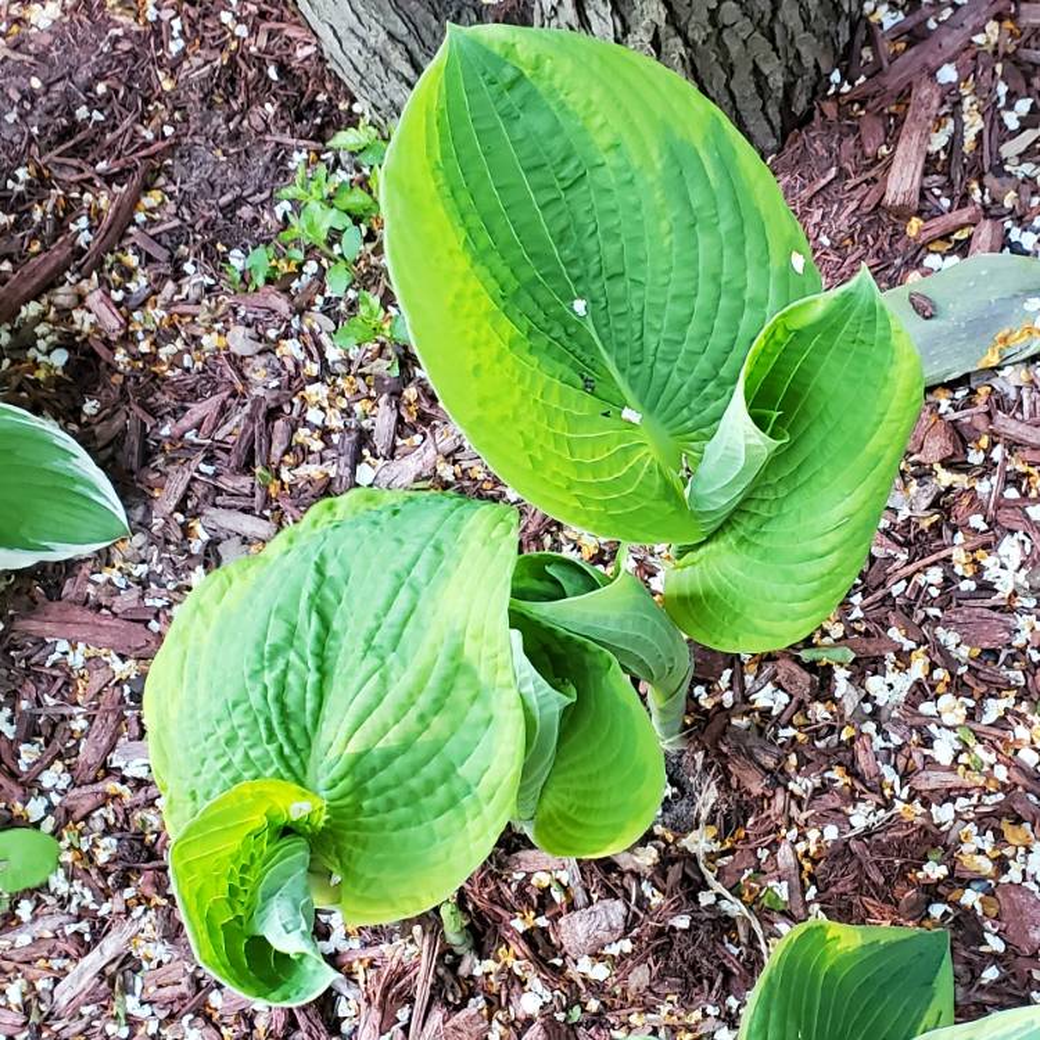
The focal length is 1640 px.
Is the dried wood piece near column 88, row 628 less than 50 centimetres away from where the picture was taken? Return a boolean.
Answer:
false
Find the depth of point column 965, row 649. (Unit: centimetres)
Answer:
70.9
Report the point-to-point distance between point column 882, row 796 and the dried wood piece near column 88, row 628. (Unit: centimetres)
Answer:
38.4
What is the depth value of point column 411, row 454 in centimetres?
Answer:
78.9
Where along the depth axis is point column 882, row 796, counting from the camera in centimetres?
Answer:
70.2
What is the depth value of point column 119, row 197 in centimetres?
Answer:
85.5
